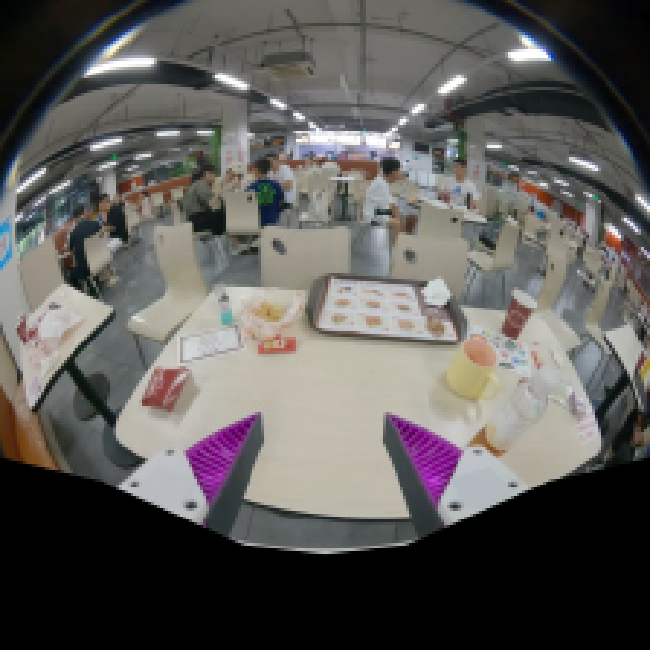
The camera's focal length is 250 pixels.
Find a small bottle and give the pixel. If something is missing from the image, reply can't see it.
221,309
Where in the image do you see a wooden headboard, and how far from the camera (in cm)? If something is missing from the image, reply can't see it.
can't see it
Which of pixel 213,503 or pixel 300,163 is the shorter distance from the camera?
pixel 213,503
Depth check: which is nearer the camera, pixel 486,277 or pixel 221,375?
pixel 221,375
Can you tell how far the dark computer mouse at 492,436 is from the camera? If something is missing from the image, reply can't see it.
can't see it
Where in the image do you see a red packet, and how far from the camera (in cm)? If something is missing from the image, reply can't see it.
166,387, 40.8 cm
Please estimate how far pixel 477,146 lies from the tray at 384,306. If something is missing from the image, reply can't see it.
725.1 cm
